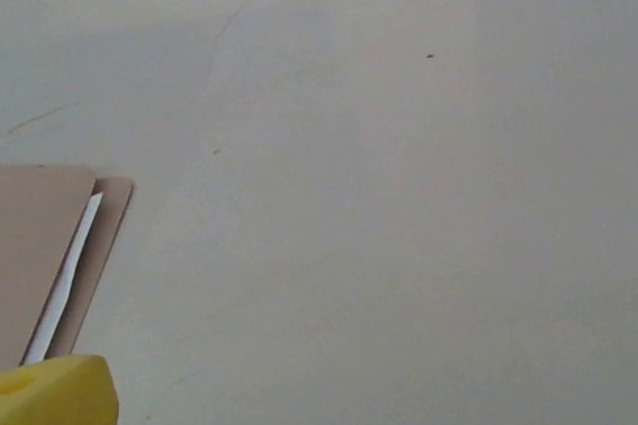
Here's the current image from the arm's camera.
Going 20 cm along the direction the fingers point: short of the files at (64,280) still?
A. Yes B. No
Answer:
B.
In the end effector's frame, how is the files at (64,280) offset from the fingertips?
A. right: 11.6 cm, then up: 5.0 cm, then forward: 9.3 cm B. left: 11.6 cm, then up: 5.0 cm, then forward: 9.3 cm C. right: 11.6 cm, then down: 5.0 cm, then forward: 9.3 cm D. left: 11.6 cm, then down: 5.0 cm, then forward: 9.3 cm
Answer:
D.
